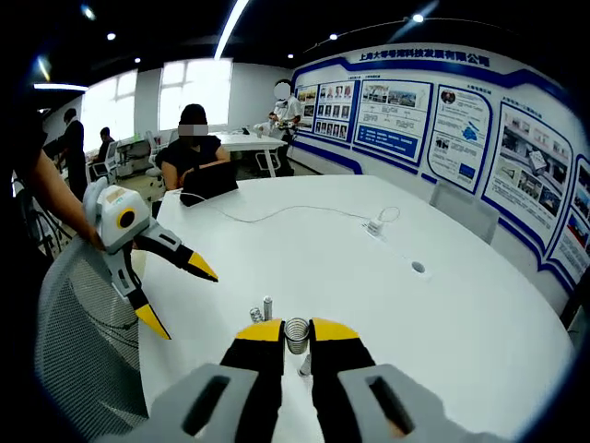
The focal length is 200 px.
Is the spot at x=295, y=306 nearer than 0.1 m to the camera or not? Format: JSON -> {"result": false}
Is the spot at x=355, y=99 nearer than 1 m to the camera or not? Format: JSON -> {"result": false}
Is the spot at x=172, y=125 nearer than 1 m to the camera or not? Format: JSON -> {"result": false}
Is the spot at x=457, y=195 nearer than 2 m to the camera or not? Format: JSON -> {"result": true}
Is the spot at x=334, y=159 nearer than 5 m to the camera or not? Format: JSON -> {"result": true}
